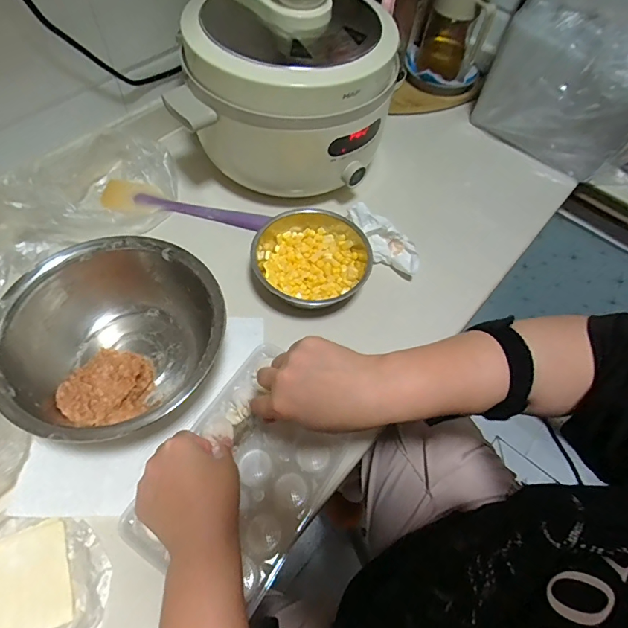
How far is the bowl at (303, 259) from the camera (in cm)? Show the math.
Endpoints: (250, 257), (372, 257)
True size ~ 15.2 cm
Size in pixels = 372 - 250 = 122 px
Focal length ~ 420 px
Depth = focal length * true size / size in pixels = 420 * 15.2 / 122 = 52.3 cm
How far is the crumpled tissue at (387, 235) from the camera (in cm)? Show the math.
Endpoints: (347, 210), (415, 273)
True size ~ 12.1 cm
Size in pixels = sqrt((415 - 347)**2 + (273 - 210)**2) = 93 px
Depth = focal length * true size / size in pixels = 420 * 12.1 / 93 = 54.6 cm
